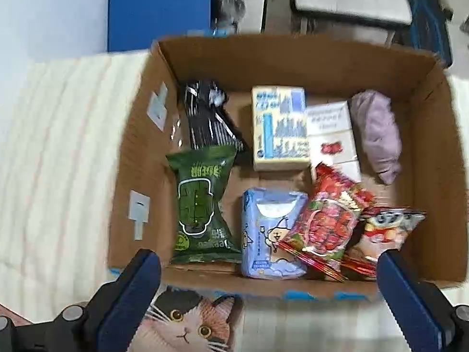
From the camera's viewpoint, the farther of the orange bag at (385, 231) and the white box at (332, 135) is the white box.
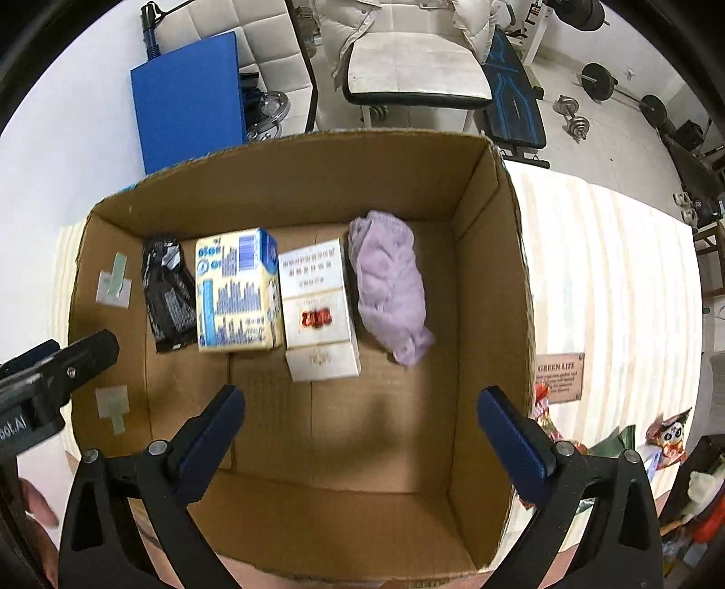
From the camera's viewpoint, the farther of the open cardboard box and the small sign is the small sign.
